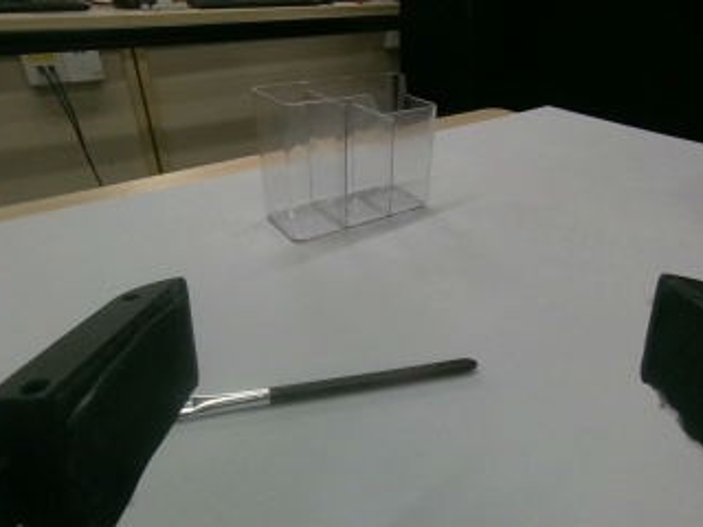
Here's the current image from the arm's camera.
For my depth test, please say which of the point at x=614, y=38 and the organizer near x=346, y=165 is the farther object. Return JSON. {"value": "point at x=614, y=38"}
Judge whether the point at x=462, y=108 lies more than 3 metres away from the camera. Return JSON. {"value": false}
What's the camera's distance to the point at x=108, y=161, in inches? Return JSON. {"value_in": 54.0}
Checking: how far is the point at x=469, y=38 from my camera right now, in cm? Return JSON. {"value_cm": 144.7}
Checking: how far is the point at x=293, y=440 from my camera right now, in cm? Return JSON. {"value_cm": 20.4}
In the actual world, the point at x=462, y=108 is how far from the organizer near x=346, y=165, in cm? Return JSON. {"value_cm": 136.2}
